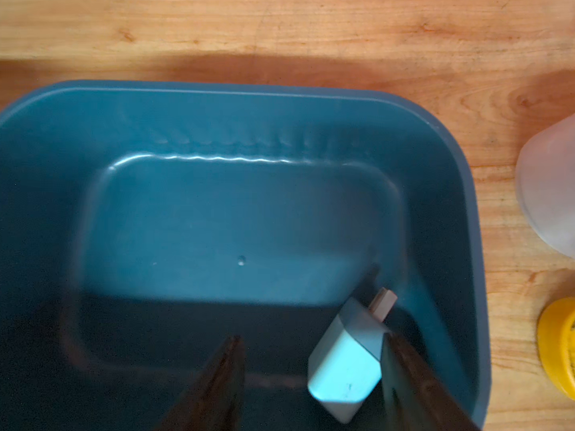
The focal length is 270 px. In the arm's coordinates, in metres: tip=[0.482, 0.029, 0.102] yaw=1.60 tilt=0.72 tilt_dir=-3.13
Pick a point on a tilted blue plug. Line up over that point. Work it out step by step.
Tilted blue plug: at (347, 373)
Where the gripper would land: (312, 313)
Offset right in the image ≈ 0.016 m
Offset up in the image ≈ -0.020 m
Image right, in the arm's axes = (cos(yaw), sin(yaw)) = (cos(1.60), sin(1.60)) = (-0.029, 1.000)
Image up, in the arm's axes = (-sin(yaw), cos(yaw)) = (-1.000, -0.029)
Move = offset right × image right + offset up × image up = 0.016 × (-0.029, 1.000) + (-0.020) × (-1.000, -0.029) = (0.020, 0.017) m
Goal = tip + move = (0.482, 0.029) + (0.020, 0.017) = (0.502, 0.046) m
Length of the move = √(0.020² + 0.017²) = 0.026 m
Already lined up (within 0.02 m)? 0.026 ≥ 0.02, so no
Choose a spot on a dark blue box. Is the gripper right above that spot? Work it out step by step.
Dark blue box: at (228, 119)
Where the gripper would land: (312, 313)
Offset right in the image ≈ -0.050 m
Offset up in the image ≈ 0.103 m
Image right, in the arm's axes = (cos(yaw), sin(yaw)) = (cos(1.60), sin(1.60)) = (-0.029, 1.000)
Image up, in the arm's axes = (-sin(yaw), cos(yaw)) = (-1.000, -0.029)
Move = offset right × image right + offset up × image up = -0.050 × (-0.029, 1.000) + 0.103 × (-1.000, -0.029) = (-0.102, -0.053) m
Goal = tip + move = (0.482, 0.029) + (-0.102, -0.053) = (0.380, -0.024) m
Length of the move = √((-0.102)² + (-0.053)²) = 0.115 m
Lined up (within 0.02 m)? 0.115 ≥ 0.02, so no
